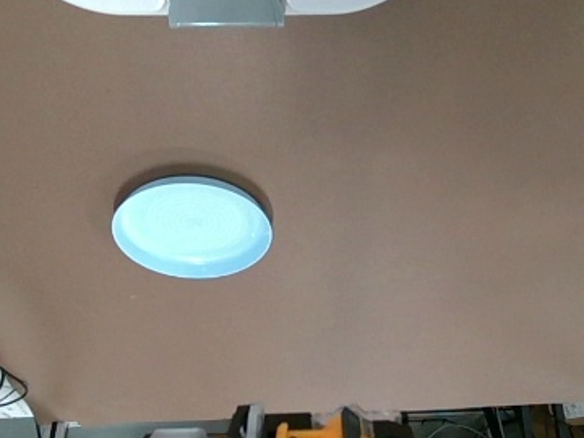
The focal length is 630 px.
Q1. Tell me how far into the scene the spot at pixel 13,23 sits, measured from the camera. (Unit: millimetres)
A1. approximately 541 millimetres

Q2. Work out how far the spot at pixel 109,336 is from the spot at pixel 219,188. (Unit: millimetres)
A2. approximately 405 millimetres

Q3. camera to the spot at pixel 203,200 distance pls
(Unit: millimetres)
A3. approximately 724 millimetres

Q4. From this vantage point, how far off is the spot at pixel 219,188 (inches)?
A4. approximately 27.6 inches

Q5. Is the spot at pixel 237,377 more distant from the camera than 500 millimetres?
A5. yes

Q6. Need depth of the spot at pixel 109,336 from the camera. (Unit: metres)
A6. approximately 0.977 metres

